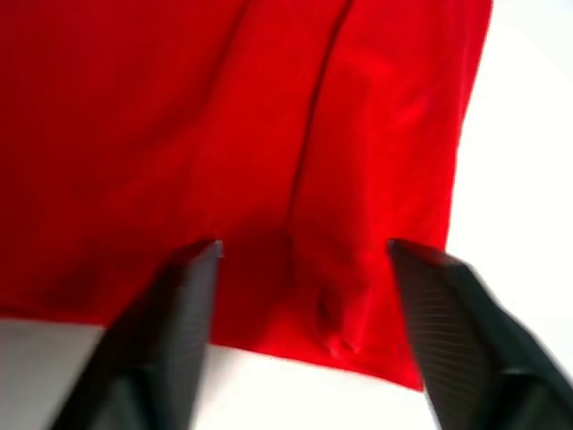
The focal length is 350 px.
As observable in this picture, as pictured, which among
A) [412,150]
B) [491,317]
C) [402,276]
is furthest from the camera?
[412,150]

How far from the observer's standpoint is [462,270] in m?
0.073

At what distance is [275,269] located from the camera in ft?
0.361

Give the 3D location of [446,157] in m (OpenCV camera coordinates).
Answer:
(0.065, -0.024, 0.142)

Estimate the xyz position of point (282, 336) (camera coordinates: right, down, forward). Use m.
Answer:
(-0.001, 0.037, 0.110)

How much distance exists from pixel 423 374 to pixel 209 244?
2.30 inches

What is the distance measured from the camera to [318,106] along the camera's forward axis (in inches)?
4.78

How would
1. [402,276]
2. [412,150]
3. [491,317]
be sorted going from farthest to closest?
[412,150], [402,276], [491,317]

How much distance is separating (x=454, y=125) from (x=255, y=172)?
9.1cm

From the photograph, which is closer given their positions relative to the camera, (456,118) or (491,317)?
(491,317)

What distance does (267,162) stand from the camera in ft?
0.372

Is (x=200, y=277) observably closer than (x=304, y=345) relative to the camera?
Yes

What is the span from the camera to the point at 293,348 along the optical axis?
0.110 m

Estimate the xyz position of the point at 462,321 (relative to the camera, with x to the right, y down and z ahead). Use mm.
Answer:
(33, 19, 66)

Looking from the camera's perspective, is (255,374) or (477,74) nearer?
(255,374)

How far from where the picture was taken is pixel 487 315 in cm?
6.4

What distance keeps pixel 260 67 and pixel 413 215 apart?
76 millimetres

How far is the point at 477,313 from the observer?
65 millimetres

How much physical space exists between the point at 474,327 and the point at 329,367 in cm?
6.1

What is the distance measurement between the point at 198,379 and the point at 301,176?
0.220 ft

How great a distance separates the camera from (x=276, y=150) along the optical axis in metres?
0.115

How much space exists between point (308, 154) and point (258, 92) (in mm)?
26

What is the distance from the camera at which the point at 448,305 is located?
0.229 feet
